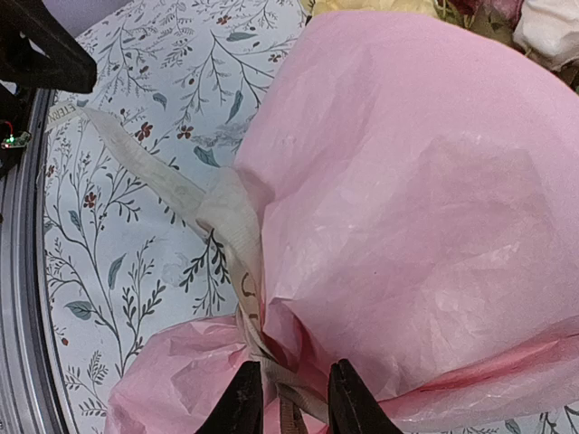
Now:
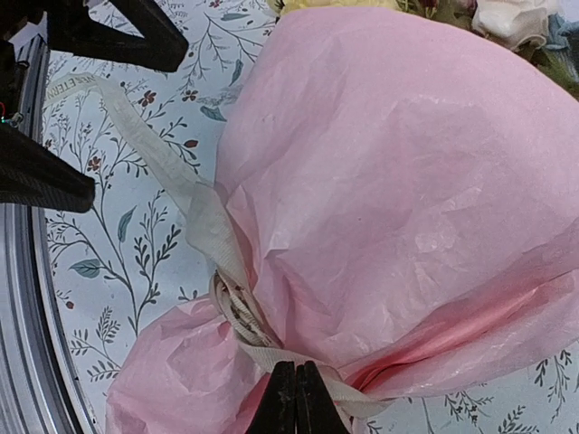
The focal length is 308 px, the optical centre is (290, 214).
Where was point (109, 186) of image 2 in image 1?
[102, 228]
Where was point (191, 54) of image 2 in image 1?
[191, 81]
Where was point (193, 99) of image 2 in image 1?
[187, 136]
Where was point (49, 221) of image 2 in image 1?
[48, 254]
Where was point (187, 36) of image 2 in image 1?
[189, 58]
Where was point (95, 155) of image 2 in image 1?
[91, 191]
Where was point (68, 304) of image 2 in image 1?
[63, 340]
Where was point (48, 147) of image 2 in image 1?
[51, 174]
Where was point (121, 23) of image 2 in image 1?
[129, 39]
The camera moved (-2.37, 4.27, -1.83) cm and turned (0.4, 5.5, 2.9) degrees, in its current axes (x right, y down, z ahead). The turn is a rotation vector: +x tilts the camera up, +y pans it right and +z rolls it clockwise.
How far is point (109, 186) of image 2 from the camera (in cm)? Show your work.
Match in image 1: (102, 228)
Lens distortion: too large to triangulate
Depth by eye: about 21.7 cm
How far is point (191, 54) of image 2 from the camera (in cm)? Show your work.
Match in image 1: (191, 81)
Lens distortion: too large to triangulate
Depth by eye: about 26.8 cm
